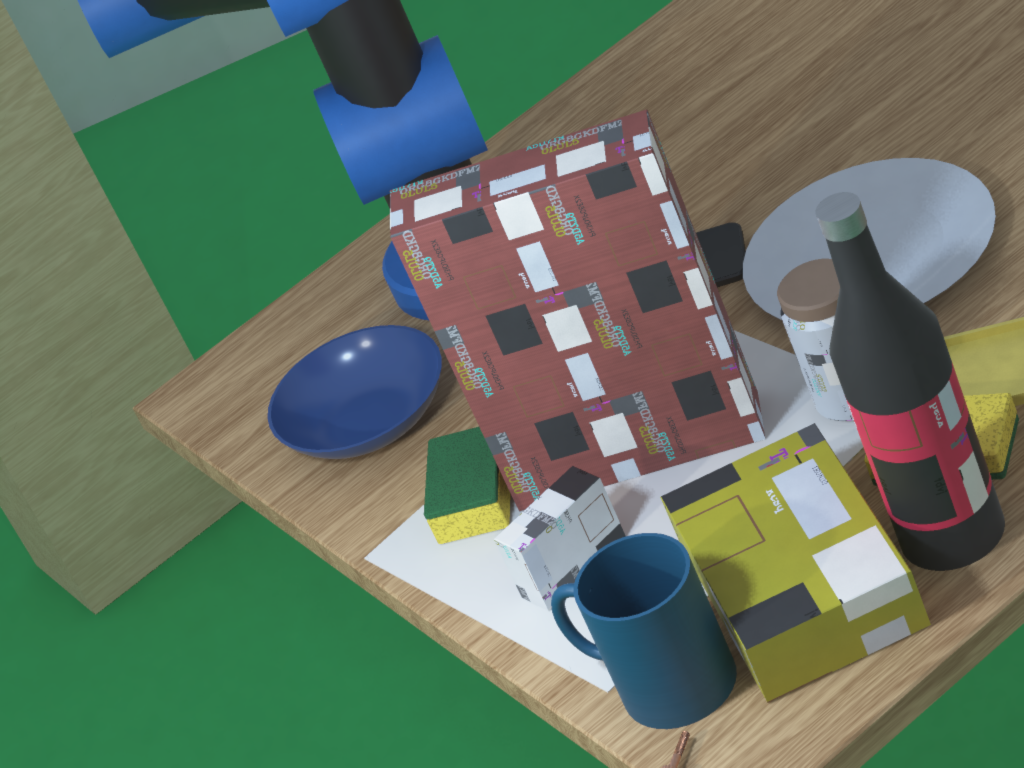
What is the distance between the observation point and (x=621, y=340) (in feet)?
7.37

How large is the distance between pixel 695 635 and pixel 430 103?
583 millimetres

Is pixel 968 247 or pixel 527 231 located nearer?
pixel 527 231

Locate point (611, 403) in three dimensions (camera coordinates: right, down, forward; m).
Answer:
(0.074, 0.015, 2.283)

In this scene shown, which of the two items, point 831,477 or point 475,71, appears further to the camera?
point 475,71

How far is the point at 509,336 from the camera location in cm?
224.0

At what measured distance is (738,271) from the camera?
8.095 feet

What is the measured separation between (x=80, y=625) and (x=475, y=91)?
109.9 cm

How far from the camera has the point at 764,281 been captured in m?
2.44

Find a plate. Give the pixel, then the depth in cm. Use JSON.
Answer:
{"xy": [905, 222], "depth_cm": 244.8}

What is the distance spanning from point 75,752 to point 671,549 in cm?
177.9

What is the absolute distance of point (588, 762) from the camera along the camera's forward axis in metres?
3.42

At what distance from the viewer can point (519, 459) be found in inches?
91.06

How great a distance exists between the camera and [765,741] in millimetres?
2077

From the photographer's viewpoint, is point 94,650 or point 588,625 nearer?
point 588,625

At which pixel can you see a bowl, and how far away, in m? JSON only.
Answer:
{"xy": [356, 392], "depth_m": 2.528}

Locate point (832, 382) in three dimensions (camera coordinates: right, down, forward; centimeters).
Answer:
(23.7, -0.1, 226.2)

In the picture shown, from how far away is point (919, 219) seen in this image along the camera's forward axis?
2444 millimetres

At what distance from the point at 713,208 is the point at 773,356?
0.719 feet
